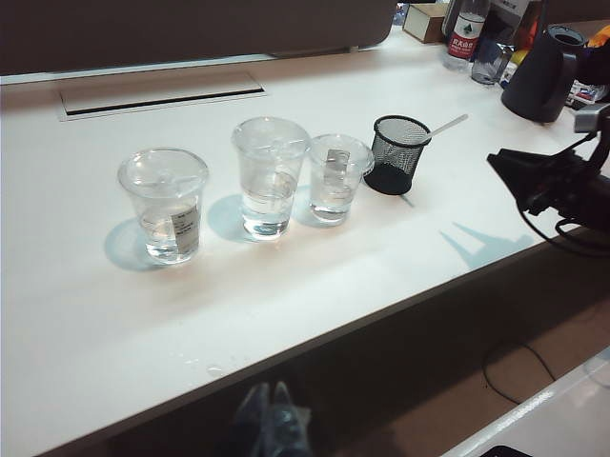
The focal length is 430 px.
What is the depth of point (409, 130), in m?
0.701
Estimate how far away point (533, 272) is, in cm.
166.6
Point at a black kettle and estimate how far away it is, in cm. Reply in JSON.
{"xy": [537, 90], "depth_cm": 96.5}
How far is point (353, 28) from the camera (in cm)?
108.6
